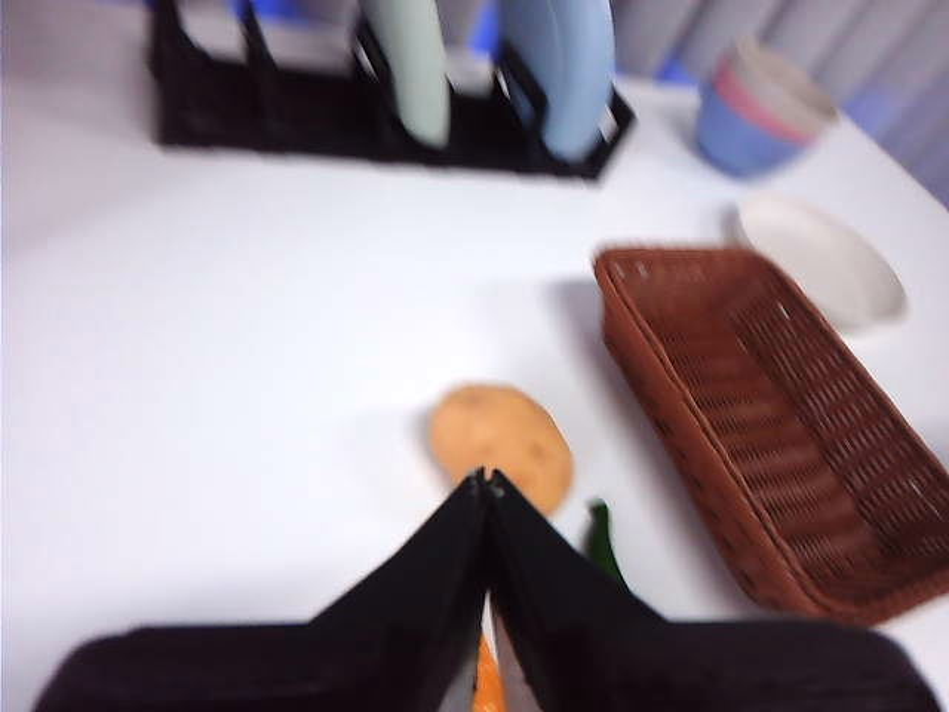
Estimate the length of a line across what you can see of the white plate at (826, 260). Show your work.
True size ≈ 19.3 cm
Edges: (745, 198), (893, 318)
Size in the image = √((893 − 745)² + (318 − 198)²) = 191 px
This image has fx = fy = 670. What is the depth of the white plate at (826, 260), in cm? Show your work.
Depth = focal length × true size / size in the image = 670 × 19.3 / 191 = 67.7 cm
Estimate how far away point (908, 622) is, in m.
0.443
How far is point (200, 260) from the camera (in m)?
0.435
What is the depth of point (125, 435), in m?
0.346
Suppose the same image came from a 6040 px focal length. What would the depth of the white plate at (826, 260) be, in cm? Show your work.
Depth = focal length × true size / size in the image = 6040 × 19.3 / 191 = 610.3 cm
